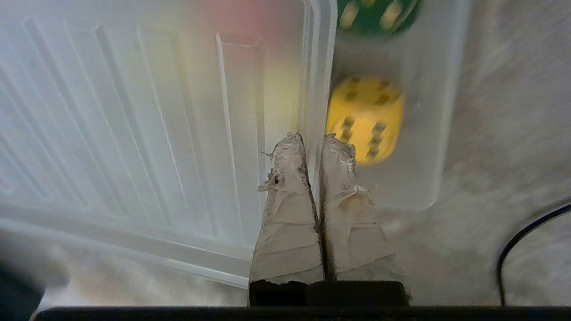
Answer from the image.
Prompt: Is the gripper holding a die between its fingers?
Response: No, no die between them

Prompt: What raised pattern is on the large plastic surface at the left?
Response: Long parallel ridges

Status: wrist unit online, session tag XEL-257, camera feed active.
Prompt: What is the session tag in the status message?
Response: XEL-257

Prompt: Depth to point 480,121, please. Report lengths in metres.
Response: 0.221 metres

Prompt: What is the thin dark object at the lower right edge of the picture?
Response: It is a black cable curving across the grey surface.

